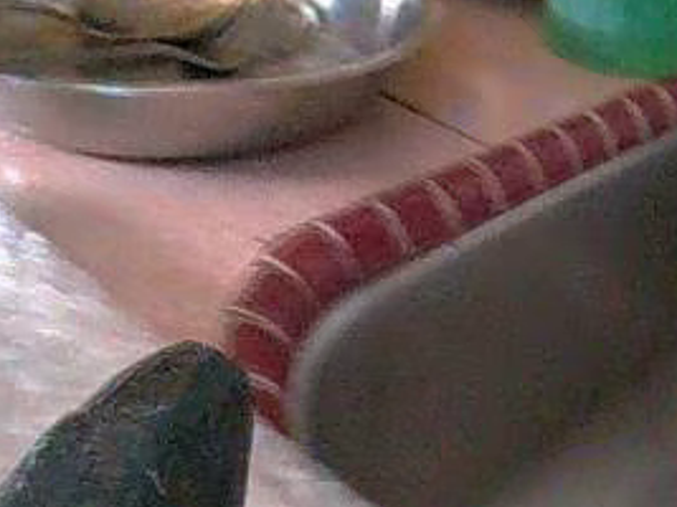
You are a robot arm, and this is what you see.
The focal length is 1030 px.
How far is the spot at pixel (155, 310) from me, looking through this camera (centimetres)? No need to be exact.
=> 23
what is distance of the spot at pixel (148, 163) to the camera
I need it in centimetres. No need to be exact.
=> 28
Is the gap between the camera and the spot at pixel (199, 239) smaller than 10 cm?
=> no
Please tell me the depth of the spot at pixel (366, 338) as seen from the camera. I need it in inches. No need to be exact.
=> 10
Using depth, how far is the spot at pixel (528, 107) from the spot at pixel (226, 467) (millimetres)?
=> 262
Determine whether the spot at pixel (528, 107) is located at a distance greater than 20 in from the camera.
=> no
